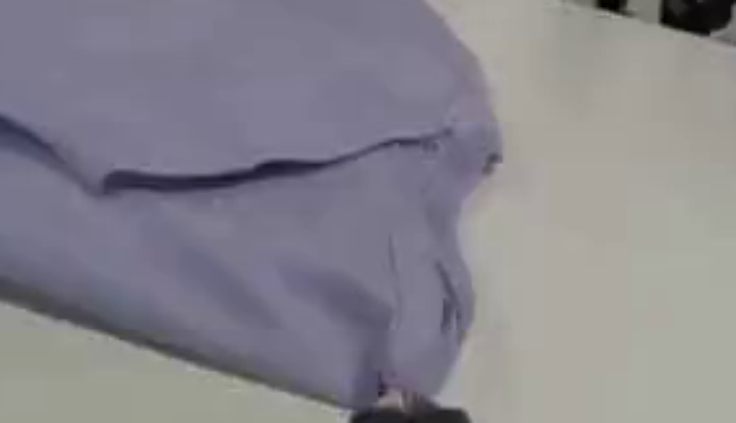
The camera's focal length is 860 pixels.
(1) What's the z-distance of the spot at pixel column 11, row 84 from the camera? [inches] No need to be exact. Format: JSON
Solution: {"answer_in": 13}
(2) Which is farther out, the spot at pixel column 27, row 35 or the spot at pixel column 198, row 164? Format: JSON
Solution: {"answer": "spot at pixel column 27, row 35"}
(3) Estimate the camera's range to the spot at pixel column 94, row 177. [inches] No need to be exact. Format: JSON
Solution: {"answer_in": 11}
(4) What distance separates the spot at pixel column 542, row 9 from the camera? [inches] No need to be exact. Format: JSON
Solution: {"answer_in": 23}
(5) Please compute the straight-line distance between the spot at pixel column 94, row 177 and the spot at pixel column 542, row 9. [inches] No need to be exact. Format: JSON
Solution: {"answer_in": 15}
